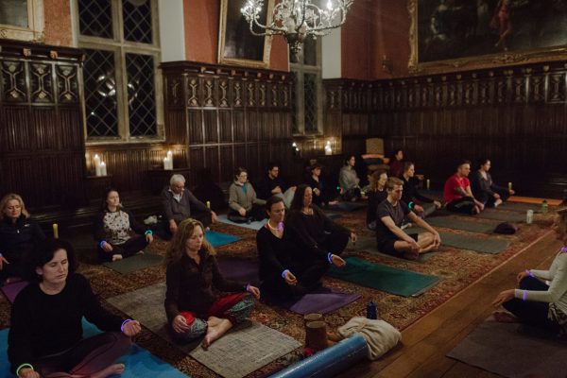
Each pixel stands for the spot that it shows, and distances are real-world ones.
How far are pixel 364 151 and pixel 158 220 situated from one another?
6584 mm

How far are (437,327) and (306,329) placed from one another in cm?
116

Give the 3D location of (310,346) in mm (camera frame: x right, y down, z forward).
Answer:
(188, 1097, 3312)

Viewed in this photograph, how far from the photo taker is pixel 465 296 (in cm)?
444

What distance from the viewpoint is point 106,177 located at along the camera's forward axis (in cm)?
768

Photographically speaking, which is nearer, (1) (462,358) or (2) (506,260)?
(1) (462,358)

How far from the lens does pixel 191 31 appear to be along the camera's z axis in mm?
8766

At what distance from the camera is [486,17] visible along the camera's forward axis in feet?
34.2

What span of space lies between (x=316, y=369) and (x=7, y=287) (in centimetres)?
370

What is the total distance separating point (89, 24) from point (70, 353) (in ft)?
21.7

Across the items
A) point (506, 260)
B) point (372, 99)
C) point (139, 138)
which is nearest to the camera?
point (506, 260)

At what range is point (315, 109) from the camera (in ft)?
39.9

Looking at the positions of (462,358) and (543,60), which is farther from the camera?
(543,60)

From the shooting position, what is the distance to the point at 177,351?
3.49m

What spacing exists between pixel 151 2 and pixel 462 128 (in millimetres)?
7366

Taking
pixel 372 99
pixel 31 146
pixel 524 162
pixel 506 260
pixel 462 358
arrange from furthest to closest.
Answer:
pixel 372 99 > pixel 524 162 > pixel 31 146 > pixel 506 260 > pixel 462 358

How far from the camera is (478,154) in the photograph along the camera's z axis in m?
11.0

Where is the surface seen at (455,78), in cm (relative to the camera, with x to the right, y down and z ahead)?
(405, -258, 1115)

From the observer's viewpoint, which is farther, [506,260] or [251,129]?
[251,129]

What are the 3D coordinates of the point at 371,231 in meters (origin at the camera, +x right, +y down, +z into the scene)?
(1.31, 0.62, 7.04)

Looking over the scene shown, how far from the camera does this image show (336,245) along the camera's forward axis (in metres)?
5.25

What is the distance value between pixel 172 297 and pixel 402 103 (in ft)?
33.0

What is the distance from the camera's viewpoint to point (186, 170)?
878 centimetres
